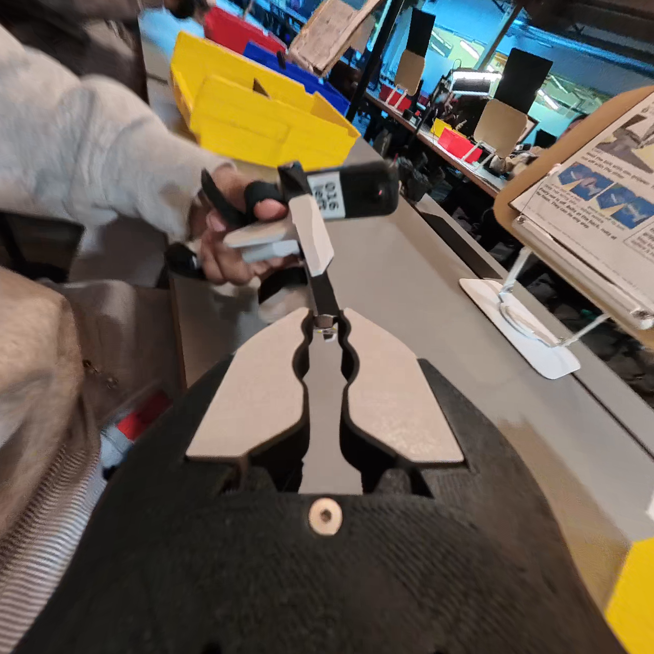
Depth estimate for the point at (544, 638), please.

about 3.8 cm

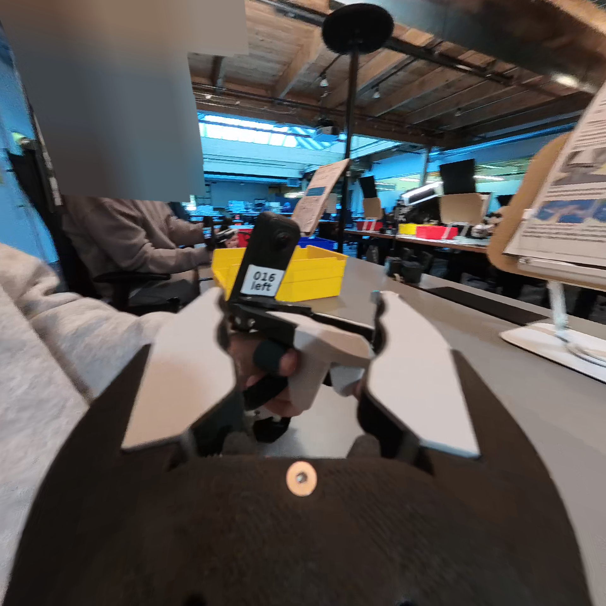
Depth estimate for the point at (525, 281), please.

about 188.6 cm

